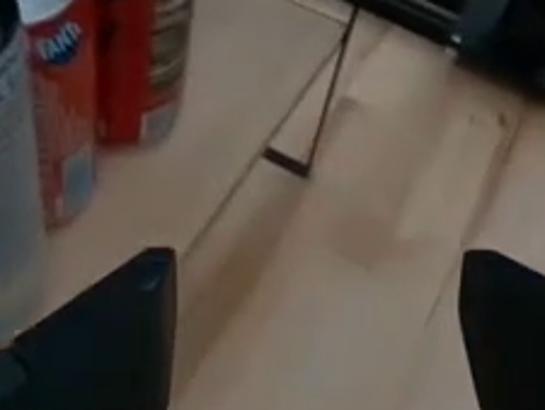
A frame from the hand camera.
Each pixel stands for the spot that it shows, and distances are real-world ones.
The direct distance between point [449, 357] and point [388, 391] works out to 2.0 inches.
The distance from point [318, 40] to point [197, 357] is 8.3 inches.
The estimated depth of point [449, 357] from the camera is 20.8 inches.
